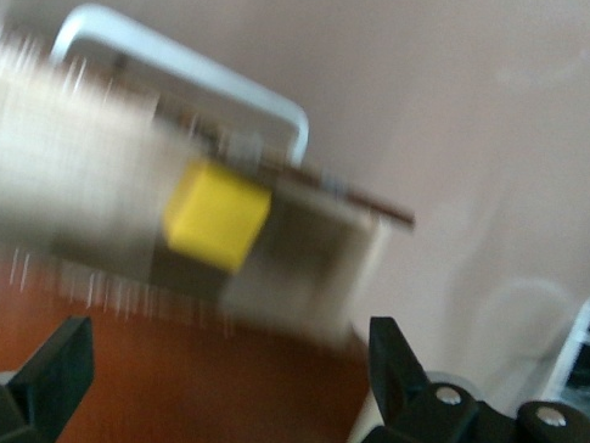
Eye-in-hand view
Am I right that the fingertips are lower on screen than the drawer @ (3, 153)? yes
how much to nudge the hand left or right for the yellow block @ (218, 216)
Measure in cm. left: 1.6 cm
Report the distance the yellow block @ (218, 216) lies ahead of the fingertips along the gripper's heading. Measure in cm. approx. 13.2 cm
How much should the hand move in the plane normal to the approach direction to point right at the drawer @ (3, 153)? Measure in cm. left: 13.8 cm and up: 5.5 cm
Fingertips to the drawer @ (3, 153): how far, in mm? approx. 184 mm
